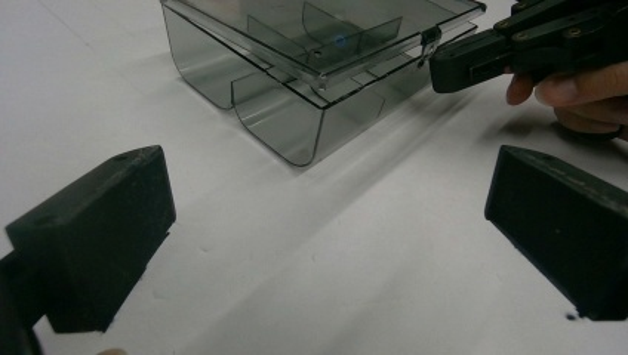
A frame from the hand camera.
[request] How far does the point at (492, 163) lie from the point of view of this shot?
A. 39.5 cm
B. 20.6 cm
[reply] B. 20.6 cm
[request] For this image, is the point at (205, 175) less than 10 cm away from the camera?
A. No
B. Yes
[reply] A. No
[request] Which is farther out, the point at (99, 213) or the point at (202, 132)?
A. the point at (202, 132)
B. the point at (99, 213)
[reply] A. the point at (202, 132)
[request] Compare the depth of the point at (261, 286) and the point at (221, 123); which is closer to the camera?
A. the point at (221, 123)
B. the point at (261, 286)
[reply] B. the point at (261, 286)
